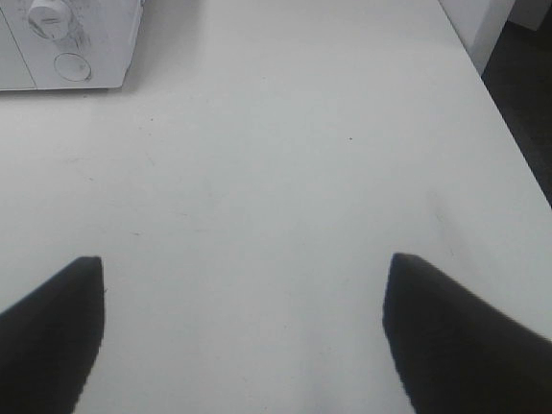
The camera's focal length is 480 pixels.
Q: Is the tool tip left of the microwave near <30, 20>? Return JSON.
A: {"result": false}
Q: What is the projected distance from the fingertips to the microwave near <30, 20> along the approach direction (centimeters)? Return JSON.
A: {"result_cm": 36.0}
